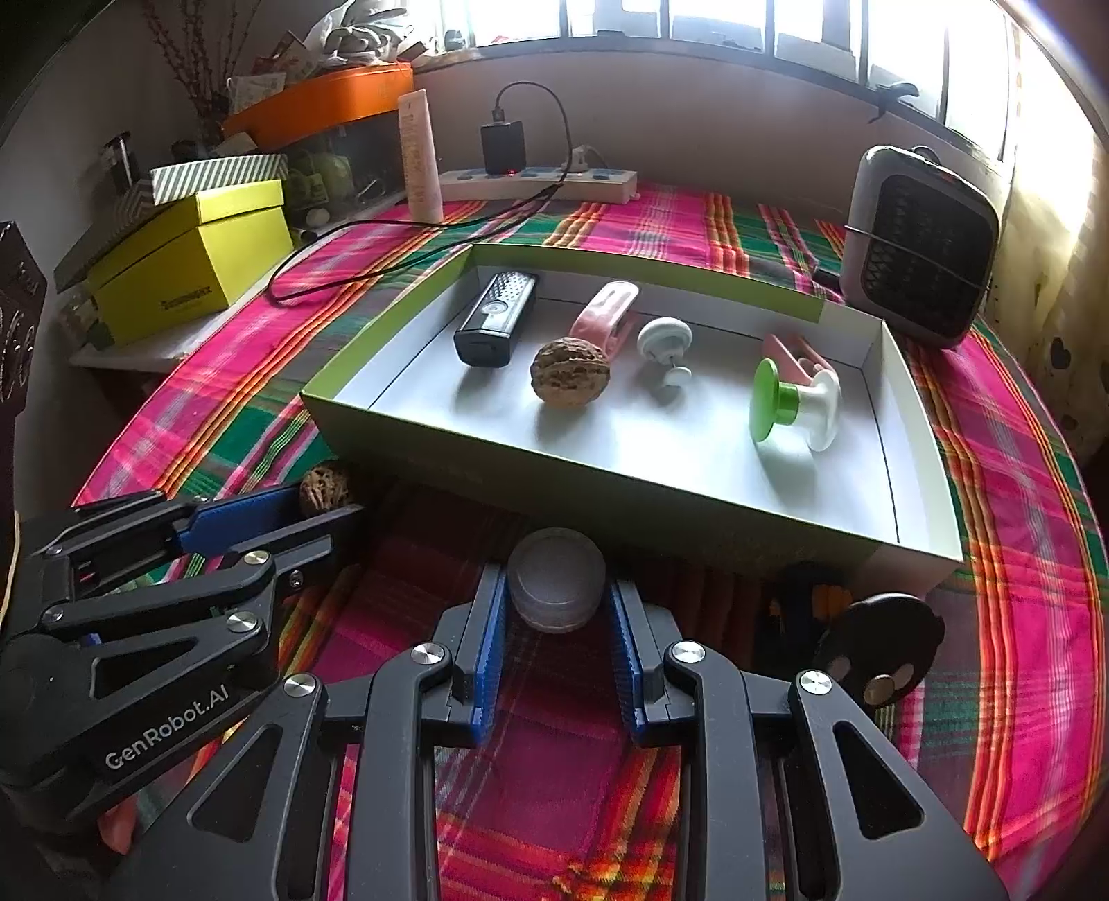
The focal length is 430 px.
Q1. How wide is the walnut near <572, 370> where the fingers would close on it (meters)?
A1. About 0.031 meters

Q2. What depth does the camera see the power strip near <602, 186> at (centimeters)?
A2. About 36.9 centimeters

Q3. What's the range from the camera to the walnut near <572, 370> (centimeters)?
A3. About 15.9 centimeters

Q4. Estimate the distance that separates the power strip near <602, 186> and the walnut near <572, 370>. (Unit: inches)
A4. About 13.0 inches

